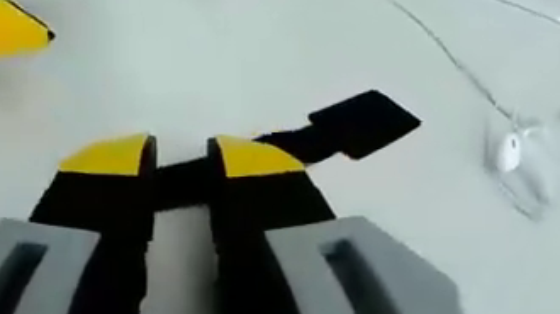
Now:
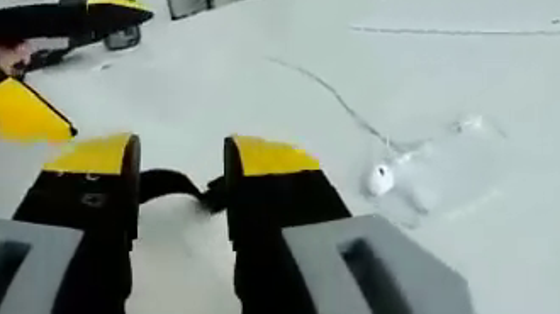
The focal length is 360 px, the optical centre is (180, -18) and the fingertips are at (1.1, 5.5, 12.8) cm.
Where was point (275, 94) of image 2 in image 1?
[362, 25]
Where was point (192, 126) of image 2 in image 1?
[265, 41]
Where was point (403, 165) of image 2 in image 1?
[525, 142]
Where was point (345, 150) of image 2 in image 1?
[456, 108]
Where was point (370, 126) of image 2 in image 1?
[481, 85]
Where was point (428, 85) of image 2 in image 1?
[527, 62]
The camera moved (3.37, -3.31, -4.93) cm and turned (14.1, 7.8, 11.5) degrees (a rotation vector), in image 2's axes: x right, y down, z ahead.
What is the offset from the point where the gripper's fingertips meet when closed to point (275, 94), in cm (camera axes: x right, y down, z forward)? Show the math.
In image 1: (362, 25)
Lens distortion: too large to triangulate
Depth by eye ≈ 29.3 cm
Right of the camera ≈ 8.3 cm
Down from the camera ≈ 9.7 cm
From the fingertips = (right, down, depth) - fingertips = (8.3, 9.7, 29.3) - (1.1, 5.5, 12.8) = (7.2, 4.2, 16.5) cm
Is that point where the fingertips would close? no
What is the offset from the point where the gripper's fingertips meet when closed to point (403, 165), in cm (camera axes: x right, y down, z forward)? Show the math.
In image 1: (525, 142)
Lens distortion: too large to triangulate
Depth by eye ≈ 14.6 cm
Right of the camera ≈ 11.9 cm
Down from the camera ≈ 9.8 cm
From the fingertips = (right, down, depth) - fingertips = (11.9, 9.8, 14.6) - (1.1, 5.5, 12.8) = (10.8, 4.3, 1.8) cm
Is that point where the fingertips would close? no
